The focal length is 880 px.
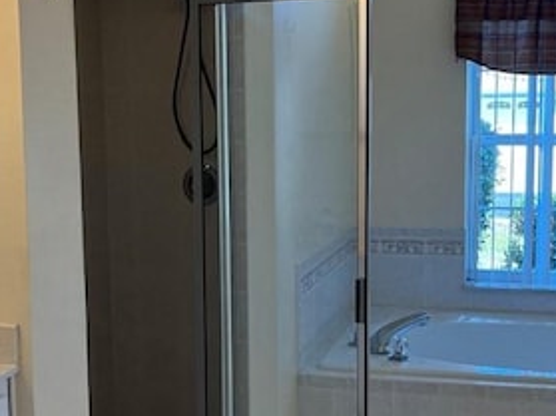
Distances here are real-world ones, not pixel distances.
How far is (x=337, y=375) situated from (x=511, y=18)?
1877 millimetres

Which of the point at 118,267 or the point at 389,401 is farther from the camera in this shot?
the point at 118,267

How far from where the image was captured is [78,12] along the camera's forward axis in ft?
12.5

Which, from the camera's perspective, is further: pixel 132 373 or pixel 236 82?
pixel 132 373

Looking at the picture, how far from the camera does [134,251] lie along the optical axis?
4.03 meters

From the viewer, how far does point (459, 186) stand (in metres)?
4.24

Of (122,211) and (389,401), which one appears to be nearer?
(389,401)

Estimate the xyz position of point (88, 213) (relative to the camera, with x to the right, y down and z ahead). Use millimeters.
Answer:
(-834, 27, 3892)

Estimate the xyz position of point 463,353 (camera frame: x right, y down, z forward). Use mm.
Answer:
(863, 678, 4087)

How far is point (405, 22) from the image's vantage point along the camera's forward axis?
4.22 m

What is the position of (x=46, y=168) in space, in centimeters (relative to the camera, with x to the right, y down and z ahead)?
(-60, -10, 231)

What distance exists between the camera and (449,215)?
4.27 meters

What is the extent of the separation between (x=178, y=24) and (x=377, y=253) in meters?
1.48

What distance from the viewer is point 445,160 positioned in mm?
4244

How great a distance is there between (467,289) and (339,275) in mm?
1336

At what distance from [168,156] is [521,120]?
1.66 metres

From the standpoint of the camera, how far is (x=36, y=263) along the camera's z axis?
7.50ft

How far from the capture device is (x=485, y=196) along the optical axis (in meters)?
4.25

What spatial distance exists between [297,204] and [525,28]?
162 centimetres

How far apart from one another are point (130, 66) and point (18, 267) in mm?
1853

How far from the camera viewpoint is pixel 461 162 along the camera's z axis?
13.9ft
